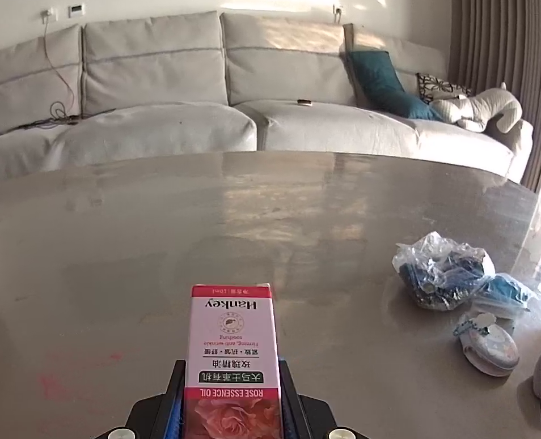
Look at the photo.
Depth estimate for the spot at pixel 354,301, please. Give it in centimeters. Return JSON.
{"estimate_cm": 27.5}
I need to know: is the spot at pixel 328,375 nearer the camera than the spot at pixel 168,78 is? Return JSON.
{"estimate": true}
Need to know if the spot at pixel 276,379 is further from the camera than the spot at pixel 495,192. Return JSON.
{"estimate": false}
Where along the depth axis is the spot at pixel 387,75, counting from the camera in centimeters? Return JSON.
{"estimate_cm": 180.0}
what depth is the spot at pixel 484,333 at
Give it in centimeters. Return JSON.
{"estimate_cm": 22.1}
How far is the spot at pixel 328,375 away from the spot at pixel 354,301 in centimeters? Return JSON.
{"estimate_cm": 8.4}
